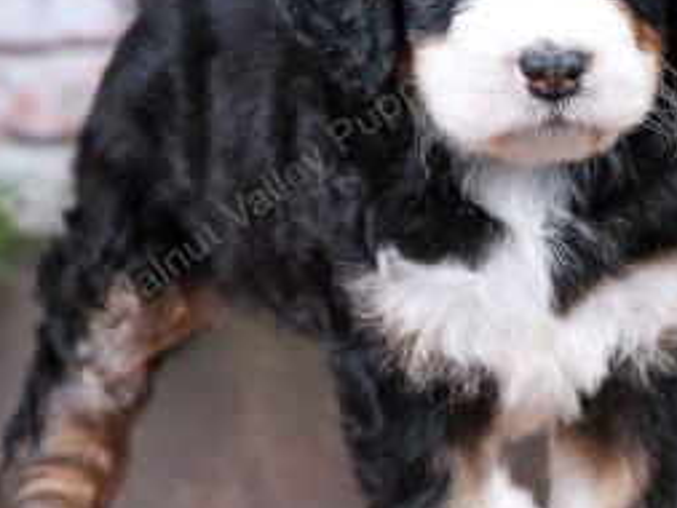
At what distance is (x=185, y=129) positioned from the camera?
3.29m

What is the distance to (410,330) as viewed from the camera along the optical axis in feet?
9.62

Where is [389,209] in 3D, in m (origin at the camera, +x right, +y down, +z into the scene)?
(0.05, -0.05, 2.95)

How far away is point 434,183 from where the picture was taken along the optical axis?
2.94 m

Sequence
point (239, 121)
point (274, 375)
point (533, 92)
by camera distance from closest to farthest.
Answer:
point (533, 92) < point (239, 121) < point (274, 375)

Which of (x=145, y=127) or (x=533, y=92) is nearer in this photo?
(x=533, y=92)

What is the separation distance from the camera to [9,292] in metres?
5.18

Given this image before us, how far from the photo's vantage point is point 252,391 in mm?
4604

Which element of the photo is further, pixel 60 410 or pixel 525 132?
pixel 60 410

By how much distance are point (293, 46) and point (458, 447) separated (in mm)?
484

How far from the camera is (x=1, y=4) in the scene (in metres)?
5.31

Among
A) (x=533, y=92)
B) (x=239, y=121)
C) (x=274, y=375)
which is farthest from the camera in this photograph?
(x=274, y=375)

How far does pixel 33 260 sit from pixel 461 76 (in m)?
2.71

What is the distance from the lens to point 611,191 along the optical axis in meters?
2.96

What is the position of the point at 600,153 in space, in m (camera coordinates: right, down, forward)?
(0.27, -0.10, 2.91)

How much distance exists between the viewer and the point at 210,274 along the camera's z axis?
11.0 feet

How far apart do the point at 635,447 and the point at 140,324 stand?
0.67 m

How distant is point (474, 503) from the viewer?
2.96 metres

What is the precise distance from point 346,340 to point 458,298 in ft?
0.46

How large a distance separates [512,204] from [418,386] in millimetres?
213

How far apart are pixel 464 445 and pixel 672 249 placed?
30 centimetres

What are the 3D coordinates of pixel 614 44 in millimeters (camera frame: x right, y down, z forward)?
(265, -202, 2716)

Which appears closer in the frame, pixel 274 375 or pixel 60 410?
pixel 60 410
